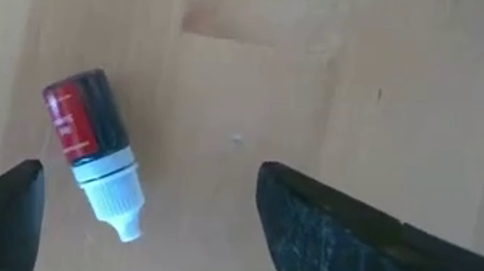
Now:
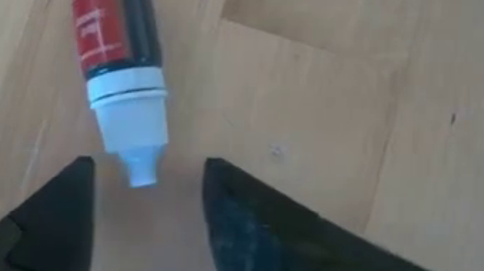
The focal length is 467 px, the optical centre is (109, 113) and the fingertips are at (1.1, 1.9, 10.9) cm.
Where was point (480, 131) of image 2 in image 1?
[402, 102]
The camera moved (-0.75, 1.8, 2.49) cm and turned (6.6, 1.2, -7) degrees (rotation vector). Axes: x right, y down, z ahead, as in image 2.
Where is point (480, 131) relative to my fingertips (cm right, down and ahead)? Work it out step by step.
In image 1: (402, 102)
Lens distortion: small
Corrected for the turn = (402, 102) rotated by (-6.6, -1.2, 7) degrees = (387, 191)
Shift in x = 387 - 480 = -93 px
Pixels from centre = 387 - 109 = 278 px
Depth = (focal length * move right - pixels from centre * move ahead) / shift = (467 * (-0.75) - 278 * 2.49) / (-93) = (-350.25 - 692.22) / (-93) = -1042.47 / (-93) = 11.2 cm
Right of the camera = (x - centre x) * depth / focal length = (480 - 109) * 11.2 / 467 = 8.9 cm
Down from the camera = (y - centre y) * depth / focal length = (131 - 113) * 11.2 / 467 = 0.4 cm
From the fingertips = (right, down, depth) - fingertips = (8.9, 0.4, 11.2) - (1.1, 1.9, 10.9) = (7.8, -1.5, 0.3) cm
Between the fingers? no
